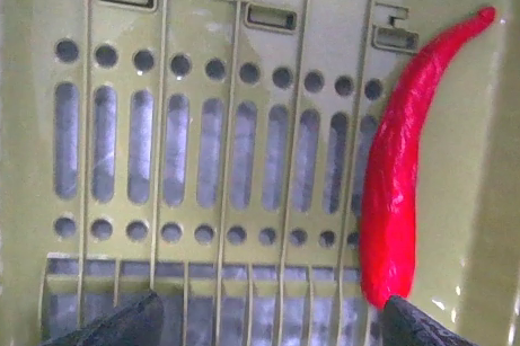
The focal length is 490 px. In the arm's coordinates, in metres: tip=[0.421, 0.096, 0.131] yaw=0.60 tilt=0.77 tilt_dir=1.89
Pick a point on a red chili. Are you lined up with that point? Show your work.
Red chili: at (386, 221)
Going straight down, the gripper lands at: (228, 249)
Error right in the picture ≈ 0.073 m
Error up in the picture ≈ 0.016 m
Picture right, in the arm's axes = (cos(yaw), sin(yaw)) = (cos(0.60), sin(0.60)) = (0.825, 0.565)
Picture up, in the arm's axes = (-sin(yaw), cos(yaw)) = (-0.565, 0.825)
Move = error right · picture right + error up · picture up = 0.073 · (0.825, 0.565) + 0.016 · (-0.565, 0.825) = (0.051, 0.054) m
Target = tip + move = (0.421, 0.096) + (0.051, 0.054) = (0.472, 0.150) m
Distance to move = √(0.051² + 0.054²) = 0.074 m
Lined up (within 0.02 m)? 0.074 ≥ 0.02, so no
